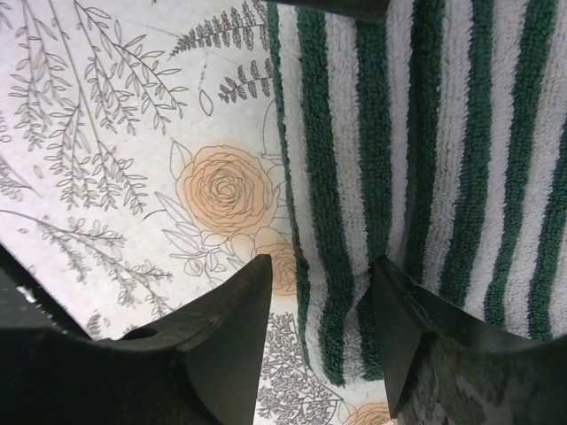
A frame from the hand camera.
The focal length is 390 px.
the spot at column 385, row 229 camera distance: 5.0 inches
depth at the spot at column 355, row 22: 3.8 inches
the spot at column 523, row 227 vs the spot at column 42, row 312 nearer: The spot at column 523, row 227
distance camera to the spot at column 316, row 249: 5.2 inches
